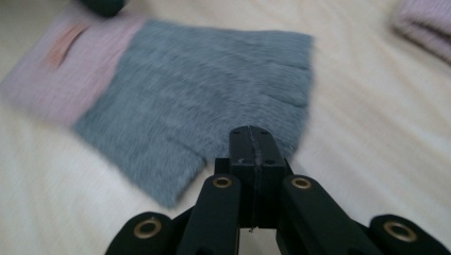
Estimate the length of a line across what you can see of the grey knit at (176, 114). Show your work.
Physical span ~ 11.8 cm
Edge pixels: (92, 108), (302, 125)
Span in the image = sqrt((302 - 92)**2 + (125 - 108)**2) = 211 px
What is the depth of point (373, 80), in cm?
13.1
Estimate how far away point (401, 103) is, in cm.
12.6
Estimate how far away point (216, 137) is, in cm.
9.9
